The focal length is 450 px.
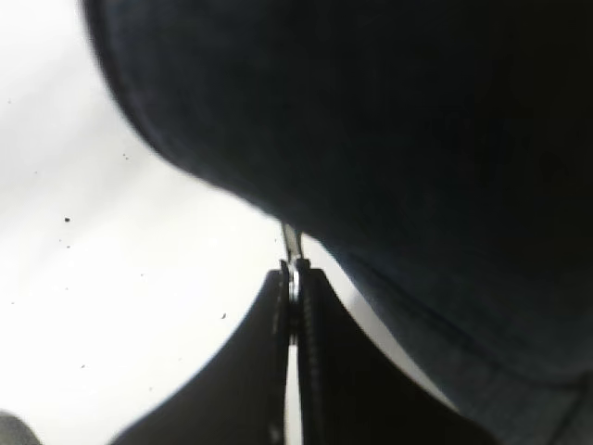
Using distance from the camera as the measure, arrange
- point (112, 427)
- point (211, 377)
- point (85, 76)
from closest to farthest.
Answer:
1. point (211, 377)
2. point (112, 427)
3. point (85, 76)

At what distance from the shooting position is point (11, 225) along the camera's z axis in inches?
10.74

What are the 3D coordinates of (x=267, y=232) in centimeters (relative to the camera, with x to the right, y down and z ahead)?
(-1.4, 1.2, 20.5)

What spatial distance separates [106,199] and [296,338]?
0.182 metres

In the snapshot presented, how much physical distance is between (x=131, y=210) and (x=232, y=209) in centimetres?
6.2

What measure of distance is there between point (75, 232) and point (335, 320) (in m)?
0.205

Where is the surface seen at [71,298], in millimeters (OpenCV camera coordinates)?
(-111, 46, 225)

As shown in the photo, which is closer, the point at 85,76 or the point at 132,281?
the point at 132,281

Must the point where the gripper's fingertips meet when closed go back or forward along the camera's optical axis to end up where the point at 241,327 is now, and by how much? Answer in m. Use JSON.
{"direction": "back", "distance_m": 0.032}

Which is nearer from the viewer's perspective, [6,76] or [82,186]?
[82,186]

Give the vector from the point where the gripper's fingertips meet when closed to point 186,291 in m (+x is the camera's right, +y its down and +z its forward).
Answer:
(-0.049, 0.013, 0.082)

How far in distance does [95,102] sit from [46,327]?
161mm

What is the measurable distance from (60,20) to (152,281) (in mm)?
319

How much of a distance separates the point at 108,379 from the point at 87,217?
97mm

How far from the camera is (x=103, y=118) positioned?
0.301m

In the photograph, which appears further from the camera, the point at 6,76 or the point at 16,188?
the point at 6,76

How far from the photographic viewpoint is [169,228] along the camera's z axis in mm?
227

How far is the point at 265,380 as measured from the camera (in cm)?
7.2

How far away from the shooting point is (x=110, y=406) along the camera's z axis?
7.35 inches

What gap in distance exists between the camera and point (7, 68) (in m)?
0.397

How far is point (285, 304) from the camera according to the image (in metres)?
0.099

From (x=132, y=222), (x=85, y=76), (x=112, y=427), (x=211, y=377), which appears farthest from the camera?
(x=85, y=76)

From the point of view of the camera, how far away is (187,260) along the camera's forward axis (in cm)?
21.2

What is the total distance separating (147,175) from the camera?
0.254 meters

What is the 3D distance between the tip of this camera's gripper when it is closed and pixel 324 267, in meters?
0.067

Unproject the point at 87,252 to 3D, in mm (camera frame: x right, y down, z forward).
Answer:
(-110, 24, 238)

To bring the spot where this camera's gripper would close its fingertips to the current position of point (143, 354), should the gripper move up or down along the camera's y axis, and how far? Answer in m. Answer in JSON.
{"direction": "down", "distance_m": 0.038}
